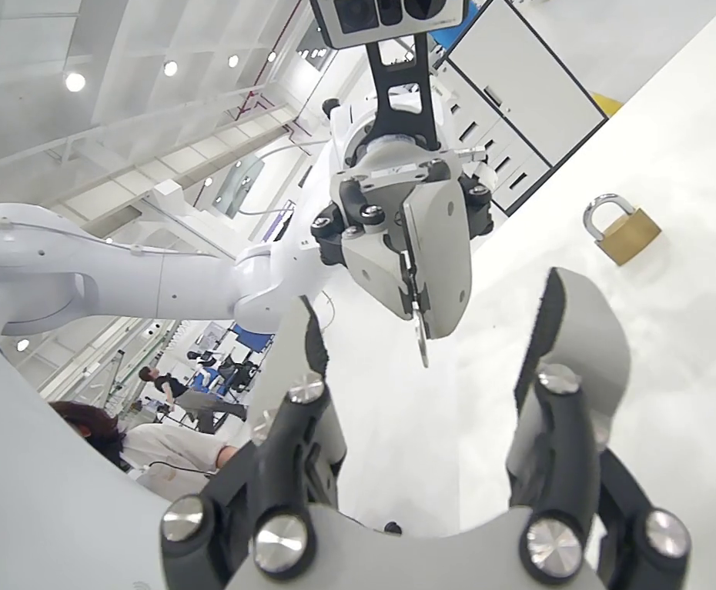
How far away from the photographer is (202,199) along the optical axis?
566.2 cm

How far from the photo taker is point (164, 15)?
3706 millimetres

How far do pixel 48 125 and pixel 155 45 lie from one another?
1349mm

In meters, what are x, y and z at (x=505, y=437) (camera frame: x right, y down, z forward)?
(0.126, 0.121, 0.297)

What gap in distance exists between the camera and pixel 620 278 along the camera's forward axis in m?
0.28

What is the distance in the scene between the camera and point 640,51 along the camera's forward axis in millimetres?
1847

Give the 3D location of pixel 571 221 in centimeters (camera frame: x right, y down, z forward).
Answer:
(24.7, -8.6, 39.5)

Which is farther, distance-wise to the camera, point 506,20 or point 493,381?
point 506,20

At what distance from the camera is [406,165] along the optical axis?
0.627 ft

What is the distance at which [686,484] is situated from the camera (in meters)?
0.16

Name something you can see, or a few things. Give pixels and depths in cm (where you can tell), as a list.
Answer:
- padlock [621,231]: 27.5 cm
- key [421,347]

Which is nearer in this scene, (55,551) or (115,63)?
(55,551)

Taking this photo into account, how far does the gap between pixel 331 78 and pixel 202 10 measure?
5.959 ft

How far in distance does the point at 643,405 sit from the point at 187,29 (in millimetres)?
5327

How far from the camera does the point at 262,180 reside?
548.0 centimetres

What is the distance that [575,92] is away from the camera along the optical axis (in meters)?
1.73

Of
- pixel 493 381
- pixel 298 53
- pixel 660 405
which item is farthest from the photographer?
pixel 298 53

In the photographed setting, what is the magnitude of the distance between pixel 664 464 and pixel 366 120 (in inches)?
10.99
